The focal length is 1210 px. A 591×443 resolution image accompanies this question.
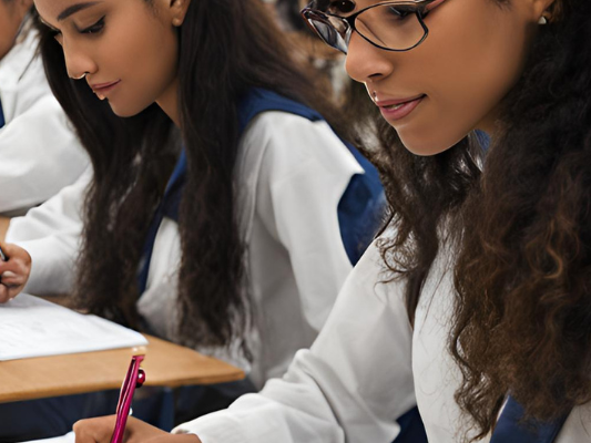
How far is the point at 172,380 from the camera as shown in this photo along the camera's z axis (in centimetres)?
148

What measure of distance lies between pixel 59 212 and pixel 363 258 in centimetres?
104

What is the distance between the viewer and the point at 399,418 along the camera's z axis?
1347mm

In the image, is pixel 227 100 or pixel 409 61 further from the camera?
pixel 227 100

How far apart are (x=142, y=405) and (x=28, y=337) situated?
18 cm

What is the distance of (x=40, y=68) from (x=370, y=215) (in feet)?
3.53

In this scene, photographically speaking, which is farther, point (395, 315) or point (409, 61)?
point (395, 315)

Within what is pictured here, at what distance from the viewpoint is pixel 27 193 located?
2.48 m

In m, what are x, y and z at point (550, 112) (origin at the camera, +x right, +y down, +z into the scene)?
(0.19, -0.08, 0.93)

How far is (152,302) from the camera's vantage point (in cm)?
189

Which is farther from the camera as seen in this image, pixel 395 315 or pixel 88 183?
pixel 88 183

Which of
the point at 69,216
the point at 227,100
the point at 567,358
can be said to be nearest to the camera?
the point at 567,358

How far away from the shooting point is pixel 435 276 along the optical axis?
118cm

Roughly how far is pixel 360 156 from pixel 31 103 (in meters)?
1.01

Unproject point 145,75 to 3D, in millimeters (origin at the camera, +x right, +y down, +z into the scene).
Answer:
(-216, -211, 1745)

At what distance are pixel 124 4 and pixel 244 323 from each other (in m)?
0.50

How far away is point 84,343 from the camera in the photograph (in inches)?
62.3

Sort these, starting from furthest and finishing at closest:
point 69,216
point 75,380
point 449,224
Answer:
1. point 69,216
2. point 75,380
3. point 449,224

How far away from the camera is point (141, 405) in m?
1.57

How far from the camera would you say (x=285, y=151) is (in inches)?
70.7

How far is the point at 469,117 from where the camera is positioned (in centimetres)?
100

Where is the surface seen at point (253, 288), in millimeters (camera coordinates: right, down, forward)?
(-64, 102, 1843)

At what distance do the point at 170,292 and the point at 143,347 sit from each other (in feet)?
0.84
